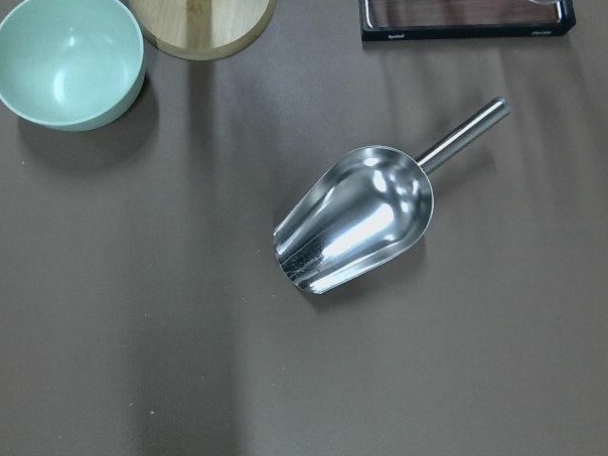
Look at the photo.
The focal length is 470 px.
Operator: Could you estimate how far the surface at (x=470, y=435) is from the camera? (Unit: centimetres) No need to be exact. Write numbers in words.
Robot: Forty centimetres.
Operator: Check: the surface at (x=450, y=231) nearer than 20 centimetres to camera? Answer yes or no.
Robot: No.
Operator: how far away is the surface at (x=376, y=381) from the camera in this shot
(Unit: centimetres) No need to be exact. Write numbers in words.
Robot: Forty-one centimetres.
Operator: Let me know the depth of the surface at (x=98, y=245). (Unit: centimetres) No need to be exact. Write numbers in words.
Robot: Forty-three centimetres.
